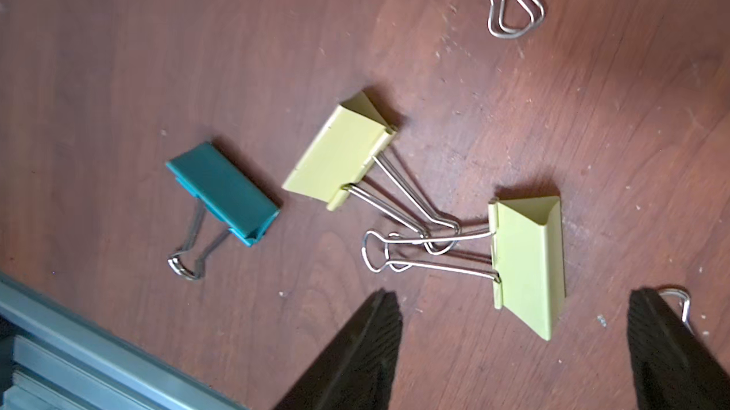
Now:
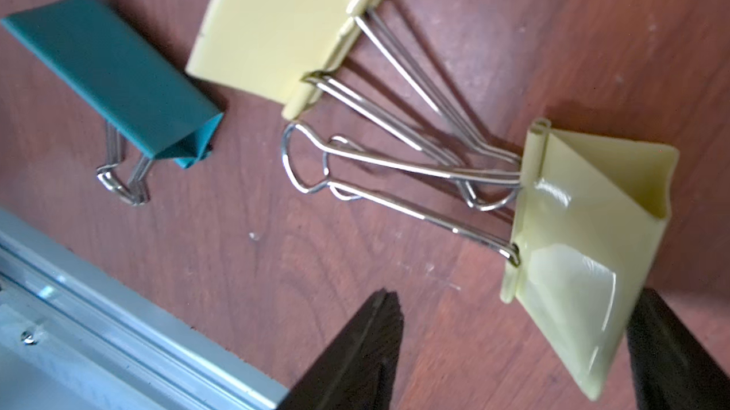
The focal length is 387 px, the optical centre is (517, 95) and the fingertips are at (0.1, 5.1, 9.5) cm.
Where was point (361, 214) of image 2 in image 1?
[362, 267]
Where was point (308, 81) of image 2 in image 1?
[343, 189]
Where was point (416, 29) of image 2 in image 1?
[401, 159]
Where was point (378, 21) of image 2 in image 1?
[382, 156]
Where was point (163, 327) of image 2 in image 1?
[179, 392]
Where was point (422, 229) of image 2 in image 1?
[401, 273]
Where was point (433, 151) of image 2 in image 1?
[409, 223]
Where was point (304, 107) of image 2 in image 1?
[340, 203]
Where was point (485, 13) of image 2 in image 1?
[435, 151]
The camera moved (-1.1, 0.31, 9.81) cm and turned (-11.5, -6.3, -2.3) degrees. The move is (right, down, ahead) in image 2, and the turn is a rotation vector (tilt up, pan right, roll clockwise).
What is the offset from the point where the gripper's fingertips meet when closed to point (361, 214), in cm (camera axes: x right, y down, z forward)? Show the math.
Same point in image 1: (362, 267)
Lens distortion: small
Corrected for the turn = (362, 267) rotated by (11.5, 6.3, 2.3) degrees = (413, 171)
Disparity in x = 413 − 361 = 52 px
Pixels from centre = 413 − 517 = -104 px
Depth = (focal length × move right − pixels from centre × move ahead) / disparity = (387 × (-1.1) − (-104) × 9.81) / 52 = (-425.7 − (-1020.24)) / 52 = 594.54 / 52 = 11.4 cm
Right of the camera ≈ -4.6 cm
Down from the camera ≈ 3.3 cm
From the fingertips = (right, down, depth) − fingertips = (-4.6, 3.3, 11.4) − (0.1, 5.1, 9.5) = (-4.7, -1.8, 1.9) cm
Between the fingers? no
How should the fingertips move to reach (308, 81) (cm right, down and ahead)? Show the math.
Same point in image 1: (343, 189)
Lens distortion: small
Corrected for the turn = (343, 189) rotated by (11.5, 6.3, 2.3) degrees = (394, 102)
Disparity in x = 394 − 308 = 86 px
Pixels from centre = 394 − 517 = -123 px
Depth = (focal length × move right − pixels from centre × move ahead) / disparity = (387 × (-1.1) − (-123) × 9.81) / 86 = (-425.7 − (-1206.63)) / 86 = 780.93 / 86 = 9.1 cm
Right of the camera = (x − centre x) × depth / focal length = (308 − 517) × 9.1 / 387 = -4.9 cm
Down from the camera = (y − centre y) × depth / focal length = (81 − 95) × 9.1 / 387 = -0.3 cm
From the fingertips = (right, down, depth) − fingertips = (-4.9, -0.3, 9.1) − (0.1, 5.1, 9.5) = (-5.0, -5.4, -0.4) cm
Between the fingers? no
